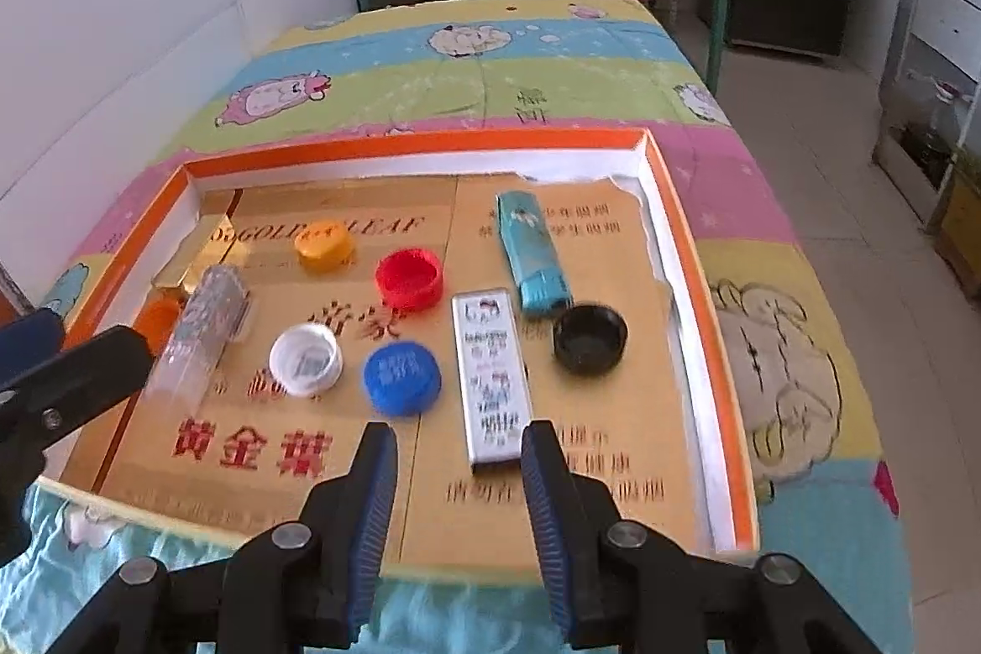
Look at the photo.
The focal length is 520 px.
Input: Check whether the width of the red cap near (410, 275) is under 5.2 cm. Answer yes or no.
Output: Yes
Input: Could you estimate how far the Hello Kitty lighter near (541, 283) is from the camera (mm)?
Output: Looks like 221 mm.
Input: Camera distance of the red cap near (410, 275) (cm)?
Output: Approximately 24.2 cm.
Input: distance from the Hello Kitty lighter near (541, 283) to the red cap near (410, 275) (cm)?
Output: They're about 6.2 cm apart.
